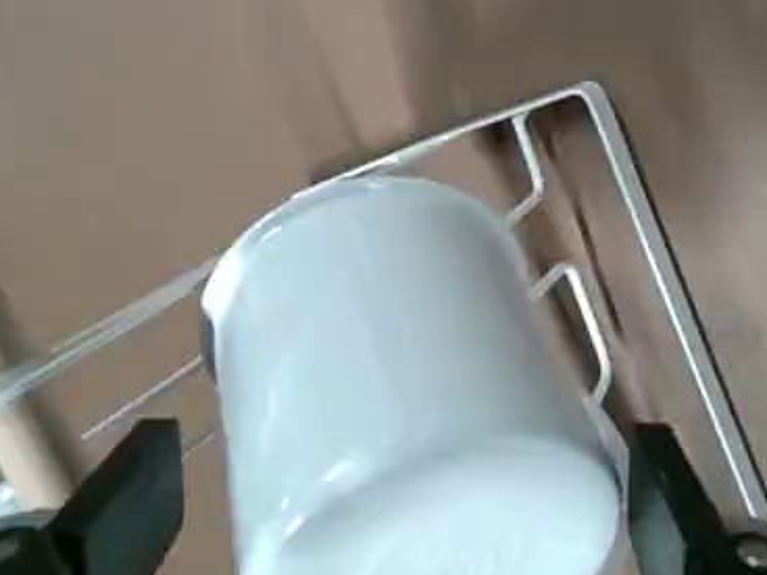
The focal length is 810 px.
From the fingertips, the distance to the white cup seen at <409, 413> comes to 0.042 meters.
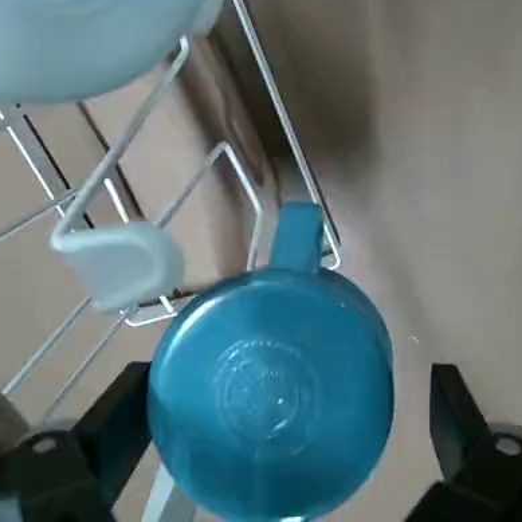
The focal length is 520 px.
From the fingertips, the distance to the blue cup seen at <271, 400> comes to 0.033 meters.
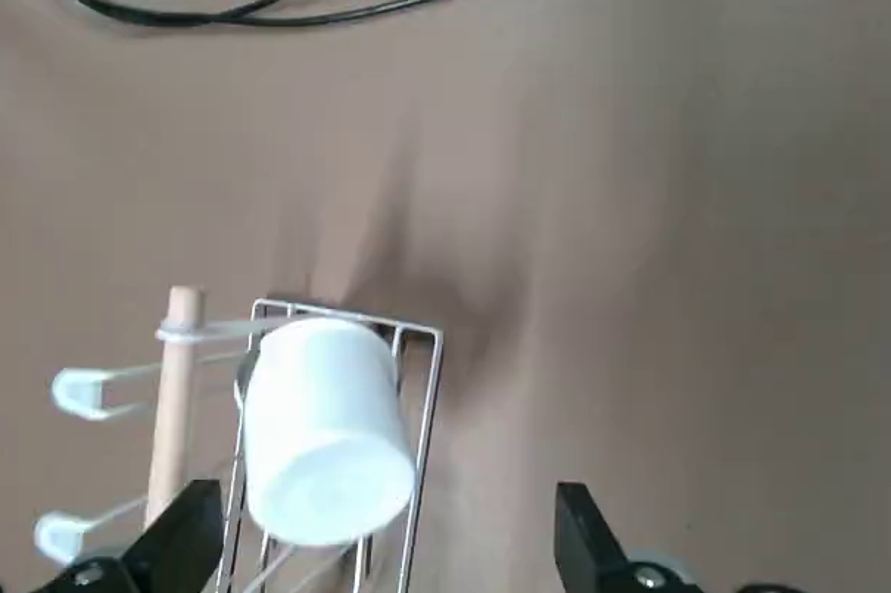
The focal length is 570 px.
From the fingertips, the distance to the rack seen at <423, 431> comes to 0.209 meters.
